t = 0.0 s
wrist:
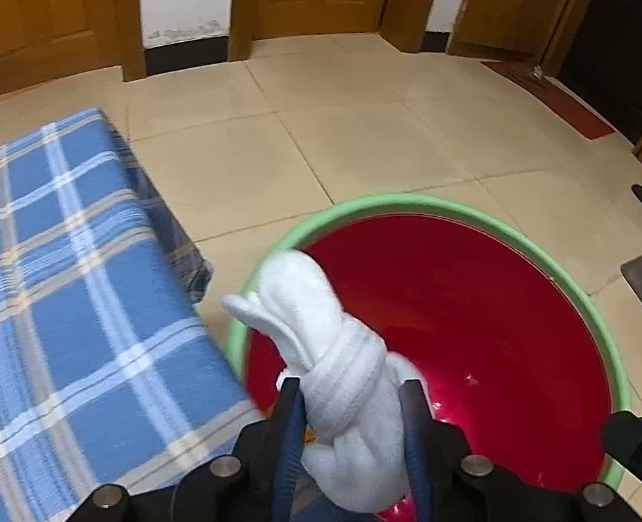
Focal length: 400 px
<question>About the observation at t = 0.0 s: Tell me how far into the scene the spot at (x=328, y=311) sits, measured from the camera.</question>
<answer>0.118 m</answer>
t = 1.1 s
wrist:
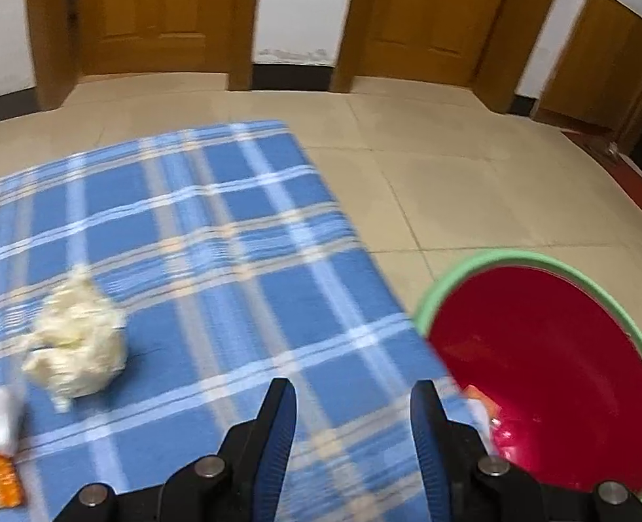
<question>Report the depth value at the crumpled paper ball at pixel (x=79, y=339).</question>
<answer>0.159 m</answer>
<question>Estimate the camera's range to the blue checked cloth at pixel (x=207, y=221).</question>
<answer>0.269 m</answer>
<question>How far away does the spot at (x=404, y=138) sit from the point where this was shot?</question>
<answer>1.521 m</answer>
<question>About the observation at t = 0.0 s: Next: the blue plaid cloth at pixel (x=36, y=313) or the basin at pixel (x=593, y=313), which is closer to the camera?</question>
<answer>The blue plaid cloth</answer>
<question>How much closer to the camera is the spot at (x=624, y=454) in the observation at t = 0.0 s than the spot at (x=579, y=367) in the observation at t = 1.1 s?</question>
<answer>0.236 m</answer>
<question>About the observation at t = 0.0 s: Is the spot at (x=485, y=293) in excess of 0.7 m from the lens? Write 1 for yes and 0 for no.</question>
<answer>0</answer>
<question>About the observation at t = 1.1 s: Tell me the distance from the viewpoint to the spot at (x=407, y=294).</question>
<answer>0.990 m</answer>
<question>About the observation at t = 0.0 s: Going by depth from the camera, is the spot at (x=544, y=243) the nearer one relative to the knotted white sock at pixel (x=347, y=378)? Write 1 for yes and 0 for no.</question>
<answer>0</answer>
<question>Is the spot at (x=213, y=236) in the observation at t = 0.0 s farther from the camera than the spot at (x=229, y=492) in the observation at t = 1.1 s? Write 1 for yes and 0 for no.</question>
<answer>1</answer>
